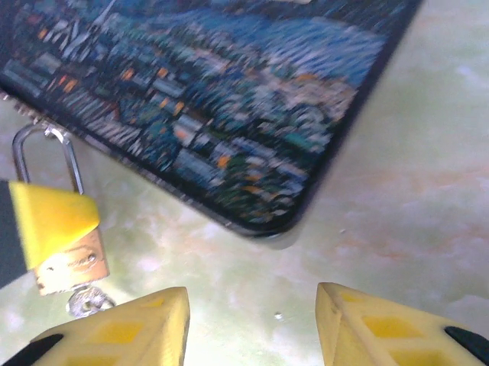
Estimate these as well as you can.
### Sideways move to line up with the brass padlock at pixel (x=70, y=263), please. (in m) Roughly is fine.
0.10 metres to the left, roughly.

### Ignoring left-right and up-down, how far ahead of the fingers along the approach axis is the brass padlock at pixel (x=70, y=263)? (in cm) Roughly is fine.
Something like 6 centimetres.

